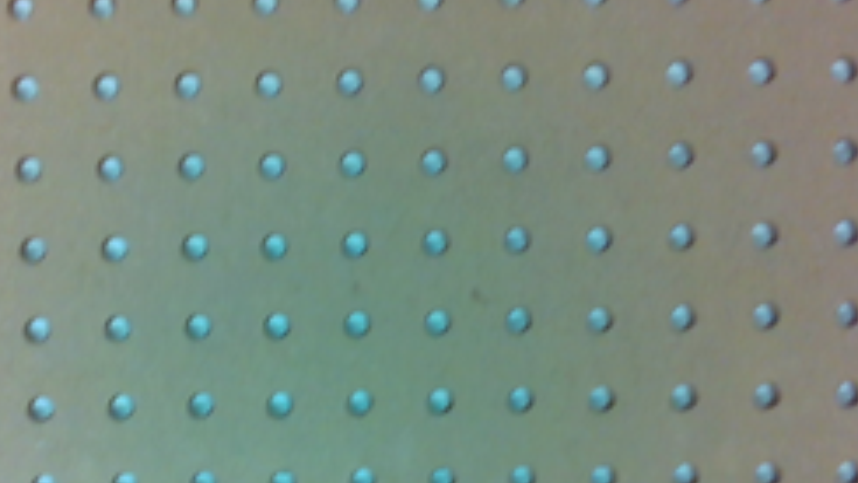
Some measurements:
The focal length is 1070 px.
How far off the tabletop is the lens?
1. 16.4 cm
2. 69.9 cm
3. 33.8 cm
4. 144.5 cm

3

